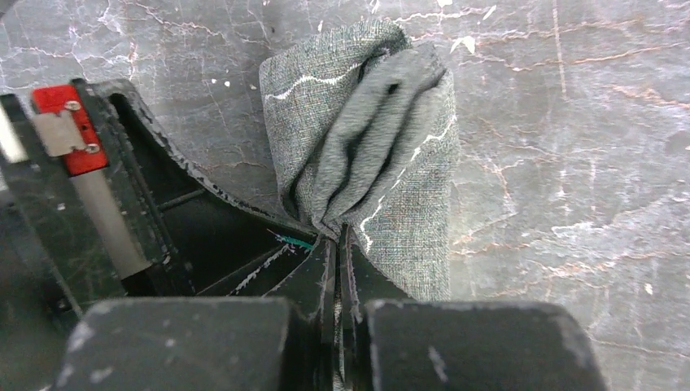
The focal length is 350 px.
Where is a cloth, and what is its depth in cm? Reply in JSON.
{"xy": [358, 94], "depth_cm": 14.6}
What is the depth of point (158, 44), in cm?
18.2
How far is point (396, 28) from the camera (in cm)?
15.2
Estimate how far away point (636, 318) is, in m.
0.185
